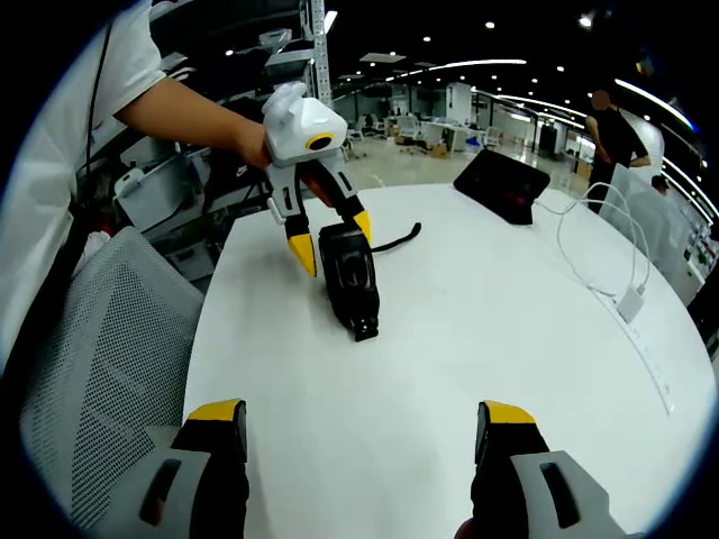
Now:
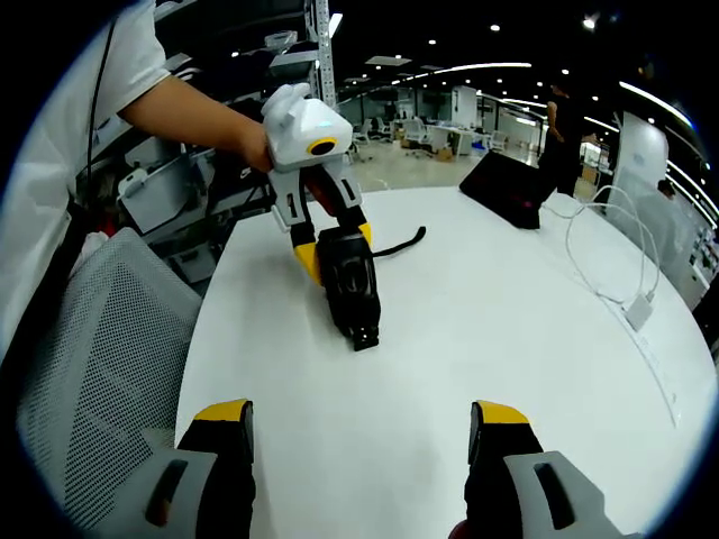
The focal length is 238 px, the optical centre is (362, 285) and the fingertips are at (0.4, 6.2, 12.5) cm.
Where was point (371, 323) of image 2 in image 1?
[371, 315]
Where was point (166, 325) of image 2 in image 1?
[168, 321]
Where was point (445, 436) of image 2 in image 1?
[443, 435]
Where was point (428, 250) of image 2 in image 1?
[424, 246]
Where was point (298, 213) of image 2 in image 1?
[293, 206]
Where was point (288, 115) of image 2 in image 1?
[288, 112]
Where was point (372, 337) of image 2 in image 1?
[372, 328]
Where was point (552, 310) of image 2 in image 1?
[545, 303]
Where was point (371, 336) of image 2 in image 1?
[371, 327]
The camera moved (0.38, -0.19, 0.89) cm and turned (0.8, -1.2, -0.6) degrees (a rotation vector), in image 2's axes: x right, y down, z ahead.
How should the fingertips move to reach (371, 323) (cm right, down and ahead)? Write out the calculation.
Same point in image 1: (371, 315)
Lens distortion: small
With the camera's turn undone = (371, 315) rotated by (-0.8, 1.2, 0.6) degrees = (376, 319)
Shift in x = 376 - 371 = 5 px, too small to triangulate
Estimated depth ≈ 21.6 cm
Right of the camera = (x - centre x) · depth / focal length = (371 - 362) · 21.6 / 238 = 0.8 cm
Down from the camera = (y - centre y) · depth / focal length = (323 - 285) · 21.6 / 238 = 3.4 cm
Offset = (right, down, depth) - fingertips = (0.8, 3.4, 21.6) - (0.4, 6.2, 12.5) = (0.4, -2.8, 9.1) cm
Is that point where the fingertips would close? no
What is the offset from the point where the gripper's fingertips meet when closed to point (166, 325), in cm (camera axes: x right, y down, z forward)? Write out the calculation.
Same point in image 1: (168, 321)
Lens distortion: too large to triangulate
Estimated depth ≈ 21.4 cm
Right of the camera ≈ -23.8 cm
Down from the camera ≈ 4.8 cm
Offset = (right, down, depth) - fingertips = (-23.8, 4.8, 21.4) - (0.4, 6.2, 12.5) = (-24.2, -1.4, 8.9) cm
Is that point where the fingertips would close? no
